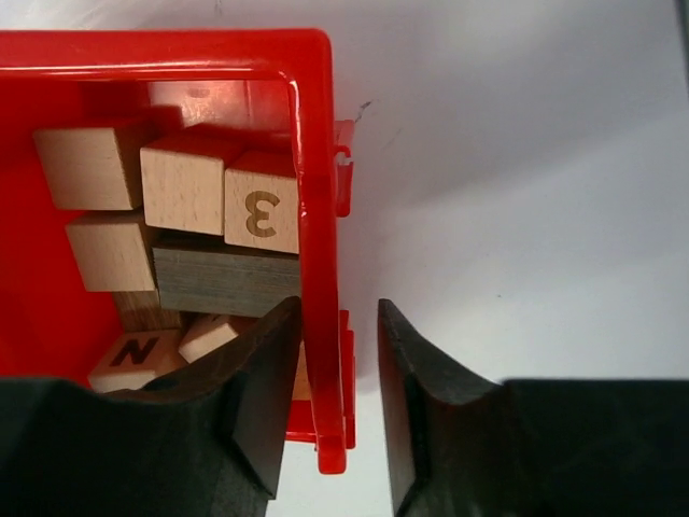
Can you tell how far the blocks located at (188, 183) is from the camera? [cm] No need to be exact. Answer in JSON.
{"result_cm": 15}
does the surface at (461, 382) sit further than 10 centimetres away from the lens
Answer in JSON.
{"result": false}
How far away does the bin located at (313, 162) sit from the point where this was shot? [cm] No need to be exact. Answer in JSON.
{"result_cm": 10}
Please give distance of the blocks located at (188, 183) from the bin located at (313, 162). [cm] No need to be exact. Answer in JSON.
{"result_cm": 7}
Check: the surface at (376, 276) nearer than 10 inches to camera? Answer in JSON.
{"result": true}
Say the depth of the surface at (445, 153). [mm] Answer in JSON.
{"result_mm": 178}
